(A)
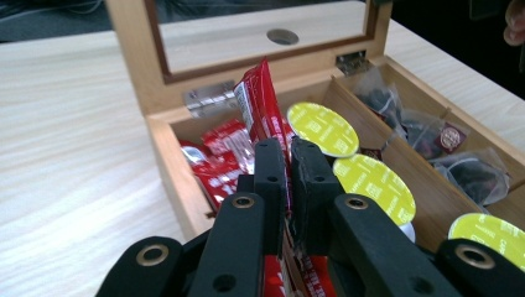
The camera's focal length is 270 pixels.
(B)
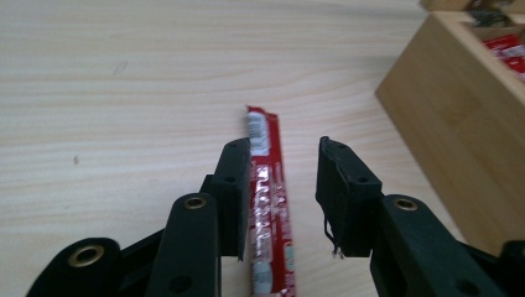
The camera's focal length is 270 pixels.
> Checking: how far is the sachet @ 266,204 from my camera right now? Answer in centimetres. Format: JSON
{"answer_cm": 13.8}
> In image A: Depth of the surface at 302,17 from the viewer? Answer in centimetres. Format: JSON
{"answer_cm": 46.1}
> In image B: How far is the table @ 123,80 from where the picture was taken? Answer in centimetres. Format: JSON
{"answer_cm": 19.2}
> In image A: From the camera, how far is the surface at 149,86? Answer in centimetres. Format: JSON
{"answer_cm": 16.4}
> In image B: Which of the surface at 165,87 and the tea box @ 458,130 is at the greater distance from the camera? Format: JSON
{"answer": "surface at 165,87"}
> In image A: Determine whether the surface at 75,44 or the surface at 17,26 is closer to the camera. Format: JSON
{"answer": "surface at 75,44"}
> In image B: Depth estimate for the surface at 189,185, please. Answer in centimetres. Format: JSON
{"answer_cm": 15.6}
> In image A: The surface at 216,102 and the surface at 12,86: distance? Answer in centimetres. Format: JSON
{"answer_cm": 24.0}
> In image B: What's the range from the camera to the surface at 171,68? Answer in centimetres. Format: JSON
{"answer_cm": 20.7}
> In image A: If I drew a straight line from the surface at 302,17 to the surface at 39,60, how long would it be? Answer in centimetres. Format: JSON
{"answer_cm": 38.0}
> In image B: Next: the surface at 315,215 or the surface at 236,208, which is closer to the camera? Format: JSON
{"answer": "surface at 236,208"}
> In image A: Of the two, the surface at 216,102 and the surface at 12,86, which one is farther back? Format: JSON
{"answer": "surface at 12,86"}
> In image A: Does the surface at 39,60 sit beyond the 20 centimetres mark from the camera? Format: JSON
{"answer": true}
